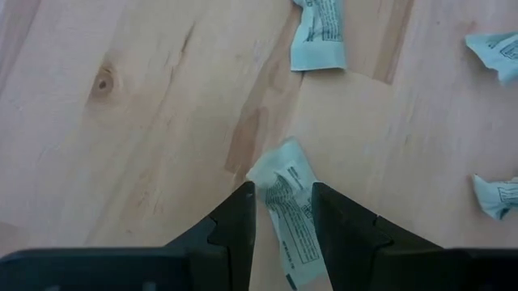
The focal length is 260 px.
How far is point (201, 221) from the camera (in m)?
0.071
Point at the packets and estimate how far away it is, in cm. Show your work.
Position in the image: (293, 212)
Edge pixels: (270, 150), (320, 274)
Size in pixels = √((320 - 270)² + (274 - 150)²) = 134 px
Physical size ≈ 5.9 cm
Distance from the camera = focal length · physical size / size in pixels = 260 · 5.9 / 134 = 11.4 cm
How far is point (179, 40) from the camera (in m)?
0.117
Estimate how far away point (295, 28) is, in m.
0.124
